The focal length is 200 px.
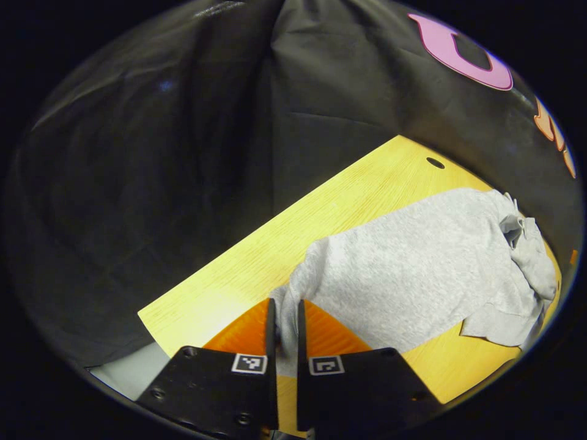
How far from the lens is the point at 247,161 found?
1.845ft

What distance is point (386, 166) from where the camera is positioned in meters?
0.331

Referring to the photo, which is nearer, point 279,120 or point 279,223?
point 279,223

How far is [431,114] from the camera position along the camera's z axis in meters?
0.363

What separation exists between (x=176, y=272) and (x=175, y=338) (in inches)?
17.82

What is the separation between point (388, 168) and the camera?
0.324 metres

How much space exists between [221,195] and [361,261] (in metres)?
0.466

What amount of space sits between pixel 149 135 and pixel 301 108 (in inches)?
16.90

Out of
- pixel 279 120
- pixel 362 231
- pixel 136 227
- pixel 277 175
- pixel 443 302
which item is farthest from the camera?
pixel 277 175

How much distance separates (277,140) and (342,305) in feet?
1.994

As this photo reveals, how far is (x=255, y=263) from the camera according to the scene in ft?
0.546

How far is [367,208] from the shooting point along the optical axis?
0.235 metres

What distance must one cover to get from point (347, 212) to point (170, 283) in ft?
1.768

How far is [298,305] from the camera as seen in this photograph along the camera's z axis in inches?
4.72

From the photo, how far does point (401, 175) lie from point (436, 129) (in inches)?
11.77

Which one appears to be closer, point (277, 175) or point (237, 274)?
point (237, 274)

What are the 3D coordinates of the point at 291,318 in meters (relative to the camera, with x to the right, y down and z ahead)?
(-0.001, 0.075, 0.116)

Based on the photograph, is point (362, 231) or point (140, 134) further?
point (140, 134)

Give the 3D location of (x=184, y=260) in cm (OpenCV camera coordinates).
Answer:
(-31.6, 13.3, 49.3)

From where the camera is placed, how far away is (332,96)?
44.6 centimetres

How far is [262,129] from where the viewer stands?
1.762 ft

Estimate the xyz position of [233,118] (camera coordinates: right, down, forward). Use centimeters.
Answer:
(-14.7, -28.8, 41.0)

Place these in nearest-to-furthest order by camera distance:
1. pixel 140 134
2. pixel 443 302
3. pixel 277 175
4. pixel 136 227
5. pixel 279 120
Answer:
1. pixel 443 302
2. pixel 140 134
3. pixel 136 227
4. pixel 279 120
5. pixel 277 175
